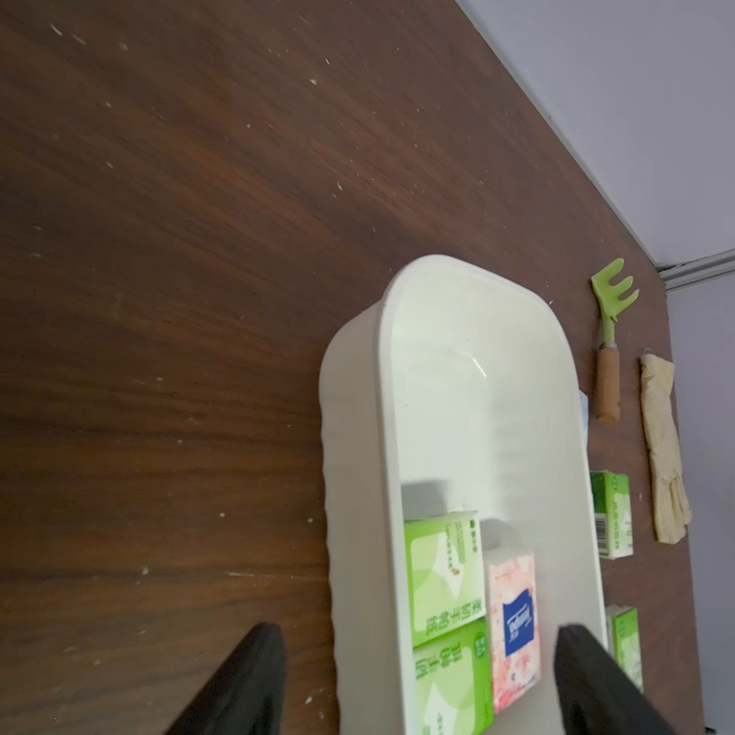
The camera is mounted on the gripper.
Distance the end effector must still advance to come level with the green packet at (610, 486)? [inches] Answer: Around 9.7 in.
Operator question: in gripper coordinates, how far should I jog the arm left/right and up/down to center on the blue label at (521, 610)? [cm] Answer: 5.5 cm to the right, 13.1 cm down.
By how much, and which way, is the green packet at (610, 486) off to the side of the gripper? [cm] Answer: 17.0 cm to the right.
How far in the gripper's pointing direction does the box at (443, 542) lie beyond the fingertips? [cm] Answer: Around 9.1 cm.
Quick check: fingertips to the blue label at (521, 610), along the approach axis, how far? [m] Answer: Around 0.102 m.
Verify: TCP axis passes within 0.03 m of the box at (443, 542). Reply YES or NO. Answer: NO.
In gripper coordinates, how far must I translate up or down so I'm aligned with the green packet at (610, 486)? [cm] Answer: 16.0 cm down.
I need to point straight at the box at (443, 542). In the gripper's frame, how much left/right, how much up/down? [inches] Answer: 0.3 in to the right, 2.7 in down.
